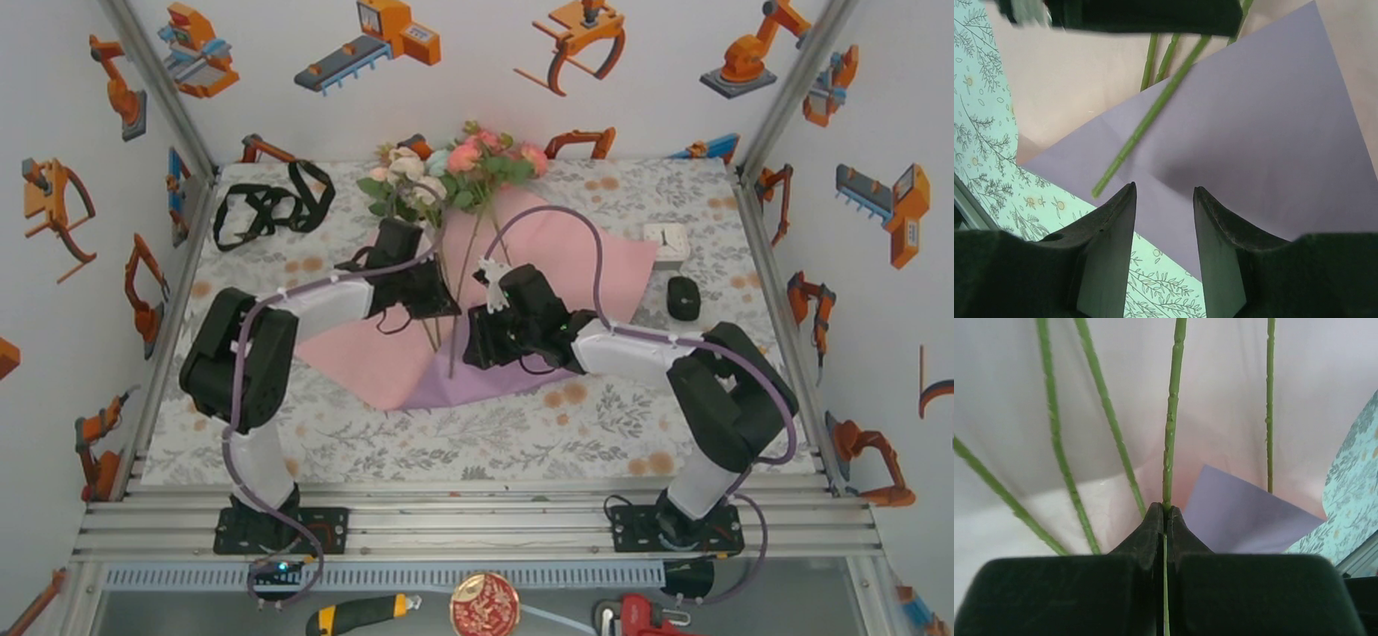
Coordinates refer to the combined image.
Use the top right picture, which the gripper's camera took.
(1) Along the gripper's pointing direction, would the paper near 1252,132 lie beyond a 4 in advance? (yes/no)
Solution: no
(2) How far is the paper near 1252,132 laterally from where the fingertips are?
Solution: right by 5.5 cm
